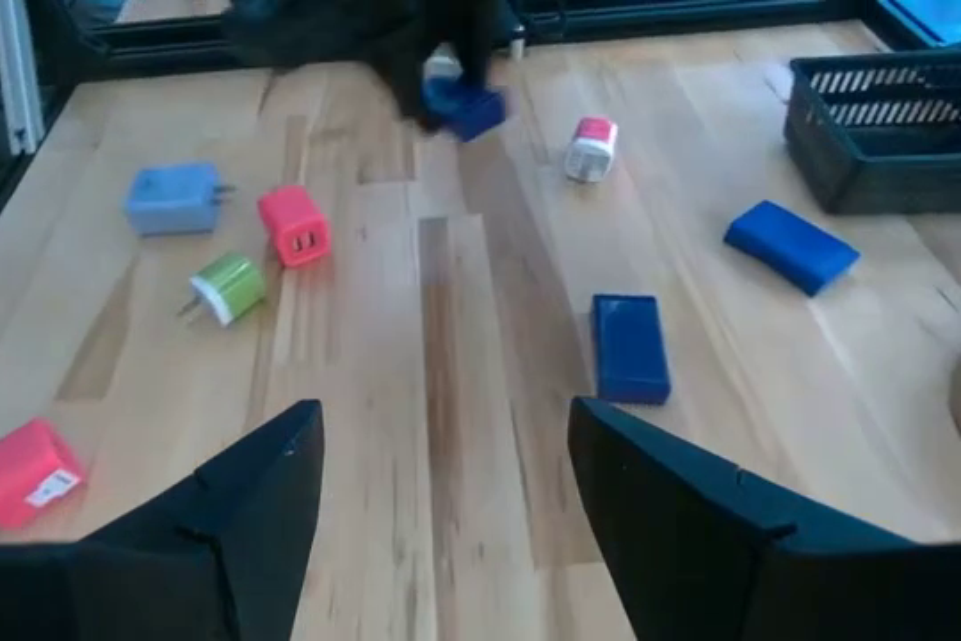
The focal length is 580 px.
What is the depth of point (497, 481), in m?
0.280
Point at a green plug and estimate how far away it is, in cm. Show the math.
Pixel: (228, 285)
Edges: (203, 269), (237, 317)
Span in pixels = sqrt((237 - 203)^2 + (317 - 269)^2) = 59 px
Real span: about 3.4 cm
Depth = focal length * real span / span in pixels = 580 * 3.4 / 59 = 33.4 cm
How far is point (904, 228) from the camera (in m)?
0.359
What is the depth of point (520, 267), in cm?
36.4
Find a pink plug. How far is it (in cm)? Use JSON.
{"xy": [292, 227], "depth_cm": 35.6}
